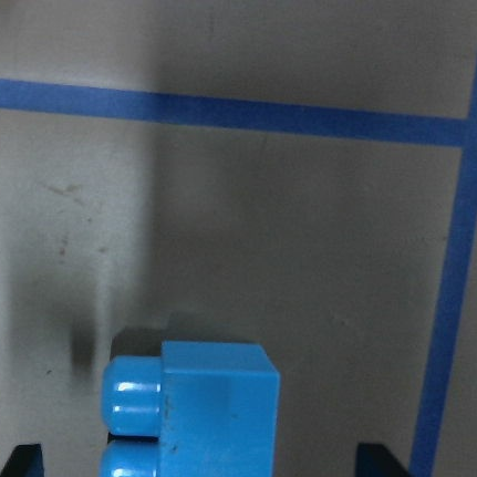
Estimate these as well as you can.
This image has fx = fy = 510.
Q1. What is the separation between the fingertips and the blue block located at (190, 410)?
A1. The gap is 13 mm.

